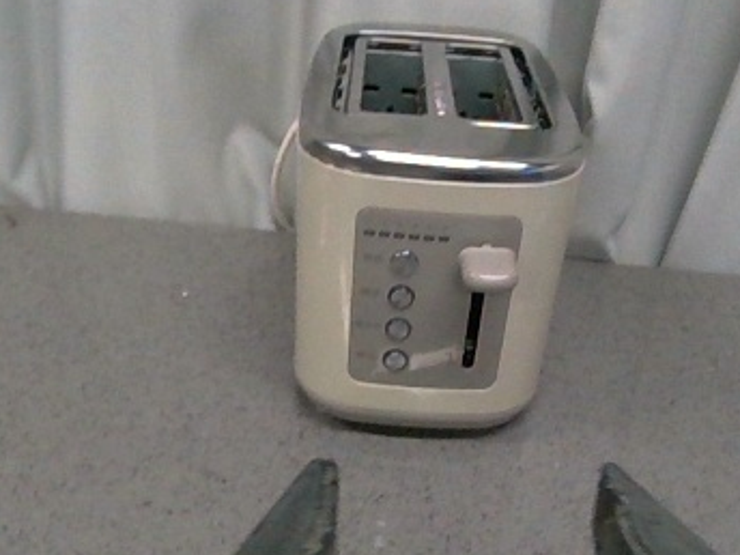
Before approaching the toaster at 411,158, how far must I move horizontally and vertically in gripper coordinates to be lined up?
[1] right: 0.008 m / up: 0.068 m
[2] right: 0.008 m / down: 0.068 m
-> [2] right: 0.008 m / down: 0.068 m
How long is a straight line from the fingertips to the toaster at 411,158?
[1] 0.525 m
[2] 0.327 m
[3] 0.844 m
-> [2] 0.327 m
